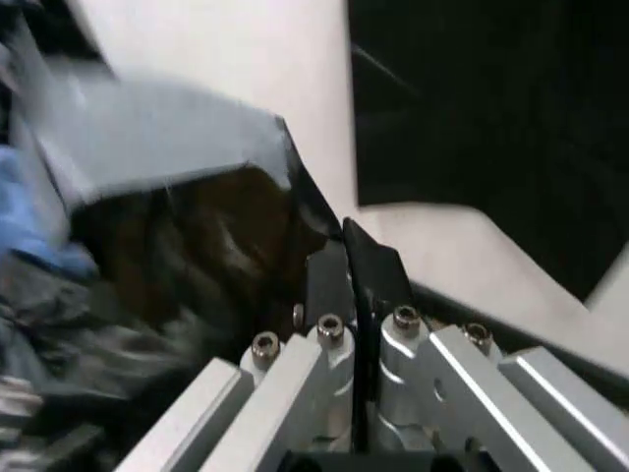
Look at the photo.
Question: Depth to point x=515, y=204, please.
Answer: I'd estimate 35.9 cm.

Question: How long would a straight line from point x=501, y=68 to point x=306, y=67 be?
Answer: Estimated: 24.5 cm.

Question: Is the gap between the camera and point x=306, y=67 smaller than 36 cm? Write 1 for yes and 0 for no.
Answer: 0

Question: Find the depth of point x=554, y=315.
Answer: 43.9 cm.

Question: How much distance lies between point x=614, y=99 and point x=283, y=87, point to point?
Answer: Around 38.0 cm.

